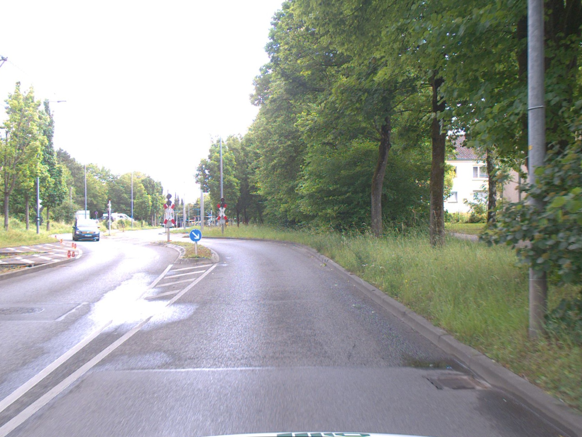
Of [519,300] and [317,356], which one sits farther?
[519,300]

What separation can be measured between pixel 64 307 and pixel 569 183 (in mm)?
8018

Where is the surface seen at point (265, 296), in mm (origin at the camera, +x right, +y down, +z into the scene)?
(-479, 1396, 10971)

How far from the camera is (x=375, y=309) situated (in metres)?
9.44

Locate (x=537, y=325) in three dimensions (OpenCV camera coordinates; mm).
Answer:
(2755, 1134, 6552)

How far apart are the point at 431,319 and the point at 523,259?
1.99 metres

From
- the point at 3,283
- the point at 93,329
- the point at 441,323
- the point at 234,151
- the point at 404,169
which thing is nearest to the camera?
the point at 441,323

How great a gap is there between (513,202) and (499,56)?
3.97 metres

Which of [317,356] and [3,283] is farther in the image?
[3,283]

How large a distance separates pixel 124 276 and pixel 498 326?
1079 centimetres

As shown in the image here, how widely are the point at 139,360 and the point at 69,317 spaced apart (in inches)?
128

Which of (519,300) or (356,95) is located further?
(356,95)

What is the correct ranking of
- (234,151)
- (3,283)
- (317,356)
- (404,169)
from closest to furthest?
(317,356)
(3,283)
(404,169)
(234,151)

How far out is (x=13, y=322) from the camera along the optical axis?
850cm

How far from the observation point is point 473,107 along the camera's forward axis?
9316 mm

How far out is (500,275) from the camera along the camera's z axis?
930 centimetres

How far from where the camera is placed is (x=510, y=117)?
9473 millimetres

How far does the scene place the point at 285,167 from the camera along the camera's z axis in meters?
35.0

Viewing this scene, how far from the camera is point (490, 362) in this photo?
18.6 ft

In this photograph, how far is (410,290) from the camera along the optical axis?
9410 millimetres

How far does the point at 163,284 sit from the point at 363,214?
510 inches

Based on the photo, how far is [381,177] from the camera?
2331cm

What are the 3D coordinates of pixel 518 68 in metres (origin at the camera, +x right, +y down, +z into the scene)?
(4.12, -2.58, 10.60)
